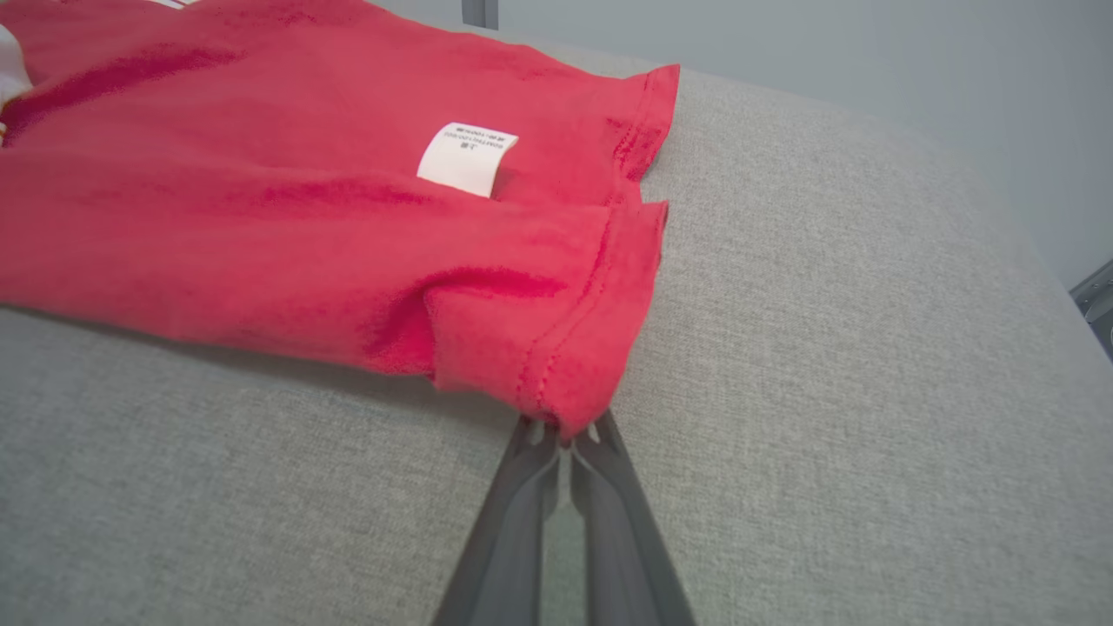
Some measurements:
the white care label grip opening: 0.023 meters
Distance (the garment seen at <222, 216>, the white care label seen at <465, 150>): 0.081 meters
